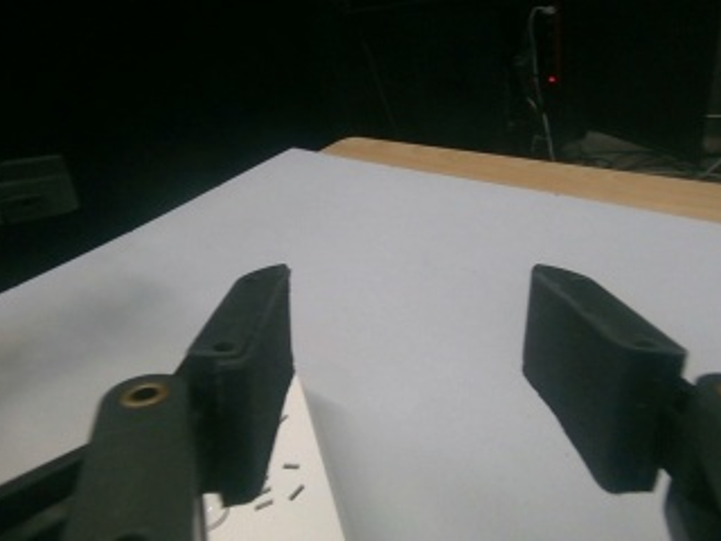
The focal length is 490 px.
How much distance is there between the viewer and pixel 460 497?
22.4 centimetres

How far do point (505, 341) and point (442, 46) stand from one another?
1.49 meters

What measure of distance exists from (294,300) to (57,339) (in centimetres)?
20.8

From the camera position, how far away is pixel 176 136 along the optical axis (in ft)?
2.68

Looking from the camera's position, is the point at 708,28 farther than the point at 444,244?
Yes

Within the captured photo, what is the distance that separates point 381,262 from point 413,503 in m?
0.21

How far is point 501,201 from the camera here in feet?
1.46

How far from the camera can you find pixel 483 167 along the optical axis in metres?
0.55

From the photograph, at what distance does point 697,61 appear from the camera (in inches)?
59.68

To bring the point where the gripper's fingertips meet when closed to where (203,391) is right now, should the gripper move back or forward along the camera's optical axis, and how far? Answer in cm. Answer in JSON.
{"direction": "back", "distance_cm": 4.5}

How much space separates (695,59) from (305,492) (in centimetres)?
185.3

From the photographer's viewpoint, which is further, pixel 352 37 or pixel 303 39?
pixel 352 37

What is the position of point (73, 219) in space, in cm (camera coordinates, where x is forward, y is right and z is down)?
(65.5, -38.9, -6.9)

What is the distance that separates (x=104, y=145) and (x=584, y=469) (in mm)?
743

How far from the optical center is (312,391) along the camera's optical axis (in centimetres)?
29.9

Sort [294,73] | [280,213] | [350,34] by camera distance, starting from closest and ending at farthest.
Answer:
[280,213] < [294,73] < [350,34]

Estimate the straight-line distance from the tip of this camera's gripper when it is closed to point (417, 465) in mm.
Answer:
159

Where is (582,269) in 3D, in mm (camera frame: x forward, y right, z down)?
(340, 154, -1)

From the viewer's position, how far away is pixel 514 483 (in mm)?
224

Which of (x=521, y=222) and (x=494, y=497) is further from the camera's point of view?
(x=521, y=222)

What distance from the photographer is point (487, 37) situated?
163.9 cm

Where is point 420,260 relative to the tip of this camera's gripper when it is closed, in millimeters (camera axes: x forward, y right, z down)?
(282, 40, -15)

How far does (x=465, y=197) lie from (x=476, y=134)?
1.39 m

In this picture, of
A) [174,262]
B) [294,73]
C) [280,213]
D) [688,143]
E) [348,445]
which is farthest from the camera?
[688,143]

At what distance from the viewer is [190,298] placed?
420mm

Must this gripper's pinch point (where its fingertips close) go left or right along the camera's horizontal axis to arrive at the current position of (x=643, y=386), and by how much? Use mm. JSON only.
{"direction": "right", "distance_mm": 33}

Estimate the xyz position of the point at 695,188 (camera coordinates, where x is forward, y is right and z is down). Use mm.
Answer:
(419, 286, -71)
